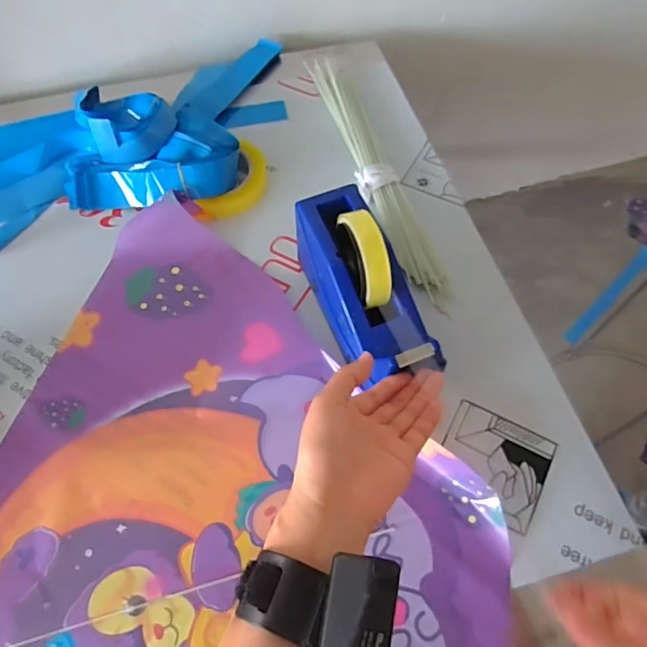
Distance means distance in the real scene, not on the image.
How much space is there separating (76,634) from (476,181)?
1170 mm

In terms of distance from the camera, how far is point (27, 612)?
412 mm

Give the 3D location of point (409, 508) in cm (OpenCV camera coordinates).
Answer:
(7.6, 16.1, 45.0)

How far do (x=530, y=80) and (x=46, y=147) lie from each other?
0.998m

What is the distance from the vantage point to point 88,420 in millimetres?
491

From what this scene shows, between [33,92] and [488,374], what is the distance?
0.677 m

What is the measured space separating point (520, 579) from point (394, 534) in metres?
0.106

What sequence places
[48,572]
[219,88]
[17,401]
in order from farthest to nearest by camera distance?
1. [219,88]
2. [17,401]
3. [48,572]

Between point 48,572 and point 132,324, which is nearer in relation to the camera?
point 48,572

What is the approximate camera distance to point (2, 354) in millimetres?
527

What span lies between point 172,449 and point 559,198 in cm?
113.4

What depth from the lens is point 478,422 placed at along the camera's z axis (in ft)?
1.590

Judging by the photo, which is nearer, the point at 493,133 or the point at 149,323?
the point at 149,323

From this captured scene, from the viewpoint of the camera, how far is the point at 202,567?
1.401 ft

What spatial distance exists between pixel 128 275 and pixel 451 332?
14.00 inches

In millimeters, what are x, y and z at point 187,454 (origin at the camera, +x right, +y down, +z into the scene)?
(-124, 120, 472)

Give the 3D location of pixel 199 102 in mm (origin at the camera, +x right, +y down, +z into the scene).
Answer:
(-162, -288, 672)

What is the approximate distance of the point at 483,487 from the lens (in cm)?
43.2

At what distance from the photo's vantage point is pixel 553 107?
1.187 metres

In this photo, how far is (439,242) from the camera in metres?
0.569

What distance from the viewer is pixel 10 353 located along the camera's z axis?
0.527 meters

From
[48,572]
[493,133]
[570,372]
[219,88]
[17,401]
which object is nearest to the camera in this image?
[48,572]
